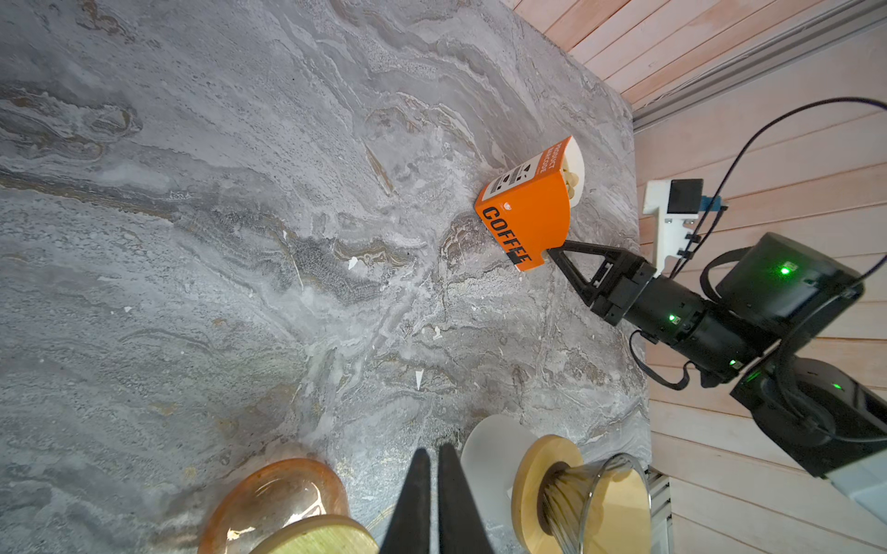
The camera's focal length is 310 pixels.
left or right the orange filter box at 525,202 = right
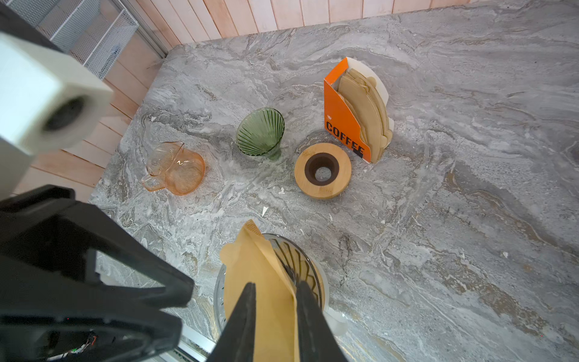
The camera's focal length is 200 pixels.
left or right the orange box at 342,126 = right
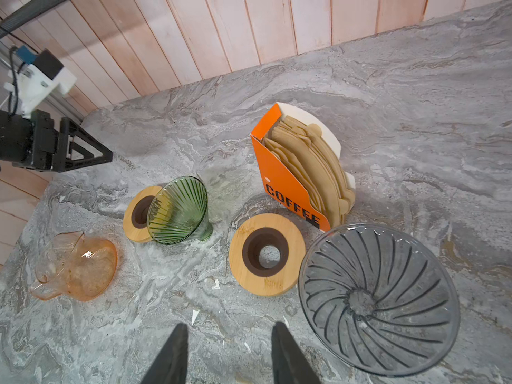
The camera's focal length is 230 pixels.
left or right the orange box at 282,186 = right
